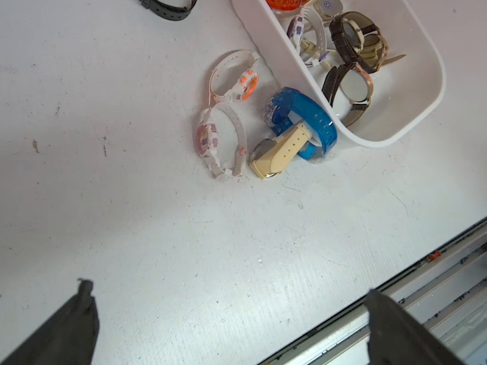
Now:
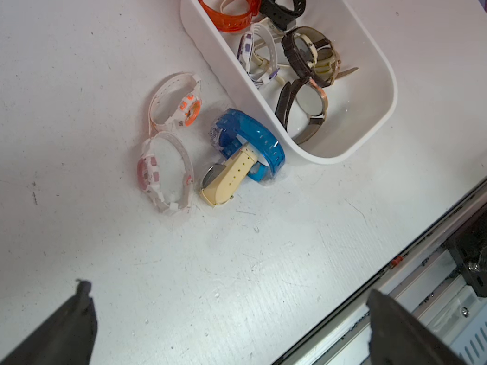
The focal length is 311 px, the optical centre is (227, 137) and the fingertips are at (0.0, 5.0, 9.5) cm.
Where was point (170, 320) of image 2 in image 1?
[217, 276]
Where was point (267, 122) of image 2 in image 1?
[319, 102]
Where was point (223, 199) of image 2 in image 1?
[273, 172]
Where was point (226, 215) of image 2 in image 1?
[273, 188]
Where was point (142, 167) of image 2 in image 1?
[201, 133]
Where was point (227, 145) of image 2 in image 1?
[279, 123]
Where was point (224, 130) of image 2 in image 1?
[278, 107]
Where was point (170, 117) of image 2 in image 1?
[229, 89]
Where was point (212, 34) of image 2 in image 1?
[266, 15]
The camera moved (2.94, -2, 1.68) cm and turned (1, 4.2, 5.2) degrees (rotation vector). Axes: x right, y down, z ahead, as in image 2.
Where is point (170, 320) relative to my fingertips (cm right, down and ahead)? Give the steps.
Same point in image 1: (217, 276)
Lens distortion: small
Corrected for the turn = (217, 276) rotated by (-1, -4.2, -5.2) degrees = (207, 284)
Parallax in x = 207 - 170 = 37 px
Pixels from centre = 207 - 227 = -20 px
Depth = (focal length * move right - pixels from centre * move ahead) / parallax = (311 * 2.94 - (-20) * 1.68) / 37 = (914.34 - (-33.6)) / 37 = 947.94 / 37 = 25.6 cm
Right of the camera ≈ -4.7 cm
Down from the camera ≈ 14.1 cm
From the fingertips = (right, down, depth) - fingertips = (-4.7, 14.1, 25.6) - (0.0, 5.0, 9.5) = (-4.7, 9.1, 16.1) cm
Between the fingers? no
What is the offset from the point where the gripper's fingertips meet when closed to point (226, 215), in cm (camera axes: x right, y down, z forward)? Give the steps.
Same point in image 1: (273, 188)
Lens distortion: small
Corrected for the turn = (273, 188) rotated by (-1, -4.2, -5.2) degrees = (255, 190)
Parallax in x = 255 - 226 = 29 px
Pixels from centre = 255 - 227 = 28 px
Depth = (focal length * move right - pixels from centre * move ahead) / parallax = (311 * 2.94 - 28 * 1.68) / 29 = (914.34 - 47.04) / 29 = 867.3 / 29 = 29.9 cm
Right of the camera ≈ -0.1 cm
Down from the camera ≈ 7.0 cm
From the fingertips = (right, down, depth) - fingertips = (-0.1, 7.0, 29.9) - (0.0, 5.0, 9.5) = (-0.1, 2.0, 20.4) cm
Between the fingers? no
